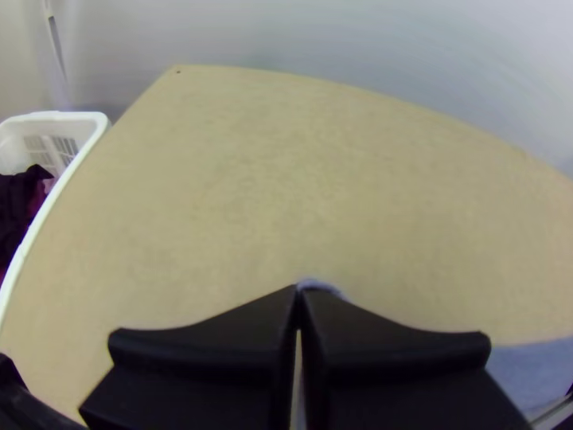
Tell me which of the point at x=420, y=278 and the point at x=320, y=123 is more distant from the lens.
[A] the point at x=420, y=278 [B] the point at x=320, y=123
-> B
Tell me which of the point at x=182, y=232 and the point at x=245, y=16 is more distant from the lens.
[A] the point at x=182, y=232 [B] the point at x=245, y=16
-> B
Tell me which of the point at x=368, y=133 and the point at x=438, y=72 is more distant from the lens.
[A] the point at x=368, y=133 [B] the point at x=438, y=72
-> B
please estimate depth for the point at x=263, y=106
[A] 26 inches [B] 18 inches [C] 38 inches [D] 12 inches
-> D
Give an estimate of the distance between the point at x=263, y=106 and the point at x=368, y=133.
[A] 5 inches [B] 2 inches
-> A
